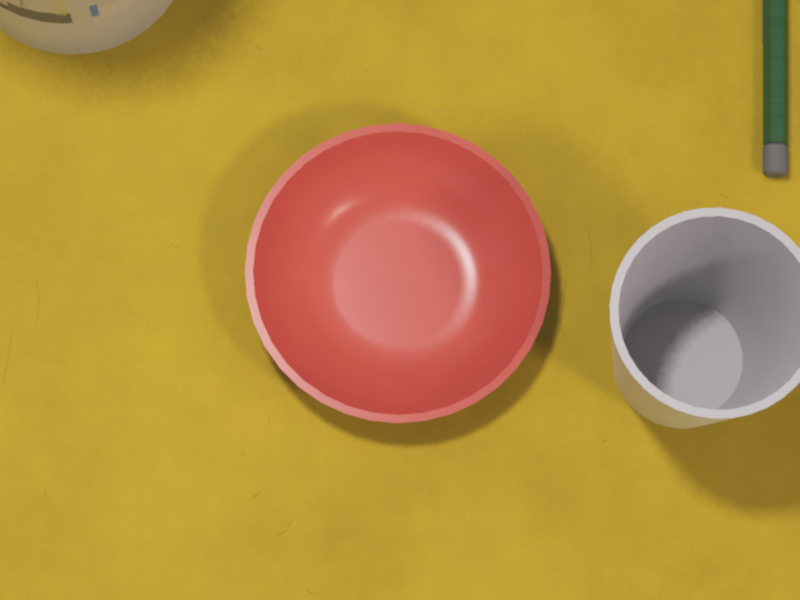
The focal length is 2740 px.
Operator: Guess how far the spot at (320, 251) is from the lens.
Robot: 102.5 cm.
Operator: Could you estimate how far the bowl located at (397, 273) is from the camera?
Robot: 102.5 cm.
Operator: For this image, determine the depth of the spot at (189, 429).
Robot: 101.5 cm.
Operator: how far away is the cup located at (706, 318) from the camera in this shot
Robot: 102.5 cm.
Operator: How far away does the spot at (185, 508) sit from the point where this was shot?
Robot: 100.9 cm.
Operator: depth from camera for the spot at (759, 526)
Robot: 101.4 cm.
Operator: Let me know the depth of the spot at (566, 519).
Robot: 101.3 cm.
